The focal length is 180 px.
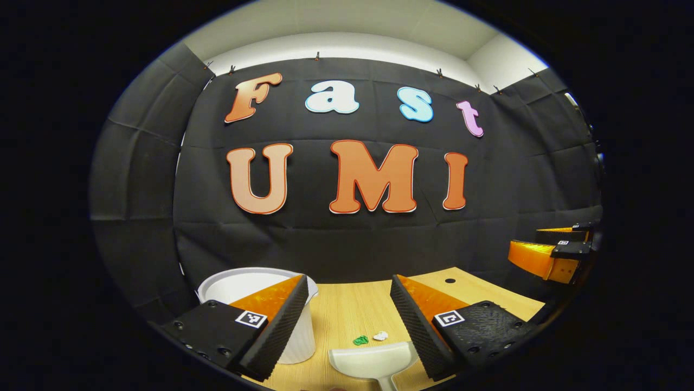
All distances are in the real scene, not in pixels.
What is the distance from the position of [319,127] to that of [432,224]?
551mm

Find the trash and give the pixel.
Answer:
(360, 341)

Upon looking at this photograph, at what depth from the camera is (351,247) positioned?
22.15 inches

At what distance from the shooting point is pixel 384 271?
59.4 centimetres

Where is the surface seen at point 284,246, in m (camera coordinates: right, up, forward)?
(-0.208, -0.185, 0.537)

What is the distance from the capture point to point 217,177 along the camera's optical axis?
0.49 metres

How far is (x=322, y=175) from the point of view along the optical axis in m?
0.53

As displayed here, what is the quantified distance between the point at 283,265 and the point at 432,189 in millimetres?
610

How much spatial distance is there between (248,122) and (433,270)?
3.249 ft

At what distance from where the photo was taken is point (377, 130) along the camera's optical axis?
52.8 centimetres

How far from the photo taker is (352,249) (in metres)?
0.56

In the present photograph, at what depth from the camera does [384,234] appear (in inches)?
22.43

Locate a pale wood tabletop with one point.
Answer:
(352, 310)

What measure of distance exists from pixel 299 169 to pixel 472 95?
3.078ft

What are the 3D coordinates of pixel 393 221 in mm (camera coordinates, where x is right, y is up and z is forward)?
(161, -90, 564)

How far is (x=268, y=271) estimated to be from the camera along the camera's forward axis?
0.33 meters
